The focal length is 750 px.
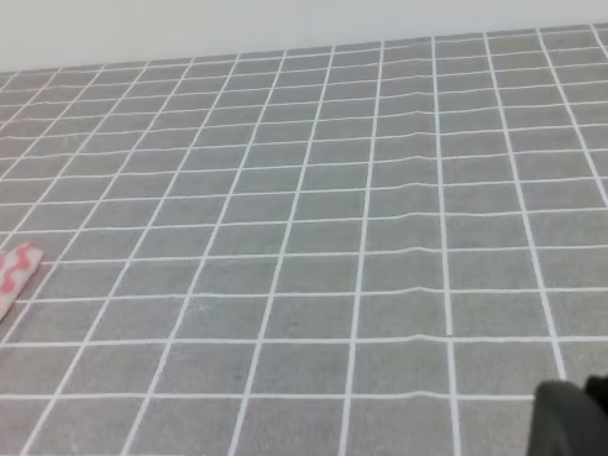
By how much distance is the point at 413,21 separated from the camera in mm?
725

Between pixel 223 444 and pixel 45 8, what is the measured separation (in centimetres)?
58.3

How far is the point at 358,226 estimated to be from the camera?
1.484 feet

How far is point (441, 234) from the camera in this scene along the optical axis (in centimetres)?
43.5

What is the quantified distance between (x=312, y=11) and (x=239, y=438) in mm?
509

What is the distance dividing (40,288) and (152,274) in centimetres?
6.6

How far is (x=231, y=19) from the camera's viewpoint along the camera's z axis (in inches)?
29.25

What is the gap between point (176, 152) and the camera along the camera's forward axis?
1.889 ft

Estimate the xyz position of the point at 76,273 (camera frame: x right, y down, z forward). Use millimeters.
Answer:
(-135, 27, 444)

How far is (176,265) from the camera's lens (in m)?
0.440

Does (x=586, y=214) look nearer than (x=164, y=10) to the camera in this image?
Yes

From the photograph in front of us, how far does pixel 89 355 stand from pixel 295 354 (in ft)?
0.348

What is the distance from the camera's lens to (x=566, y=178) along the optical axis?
472mm

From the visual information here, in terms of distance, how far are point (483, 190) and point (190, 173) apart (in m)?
0.206

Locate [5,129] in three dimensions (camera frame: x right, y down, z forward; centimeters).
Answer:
(-25.9, -8.5, 65.9)

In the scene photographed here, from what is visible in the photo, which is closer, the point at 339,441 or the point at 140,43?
the point at 339,441

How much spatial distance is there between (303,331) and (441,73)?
34.7 centimetres

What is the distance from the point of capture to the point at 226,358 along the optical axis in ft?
1.184

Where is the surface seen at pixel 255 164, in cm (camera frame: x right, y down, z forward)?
(-3.5, -4.5, 54.2)

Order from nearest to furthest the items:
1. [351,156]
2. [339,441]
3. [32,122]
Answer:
[339,441] < [351,156] < [32,122]

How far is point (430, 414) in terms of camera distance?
12.40 inches

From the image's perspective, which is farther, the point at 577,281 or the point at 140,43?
the point at 140,43

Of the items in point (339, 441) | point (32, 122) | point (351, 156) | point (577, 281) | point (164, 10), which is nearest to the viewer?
point (339, 441)
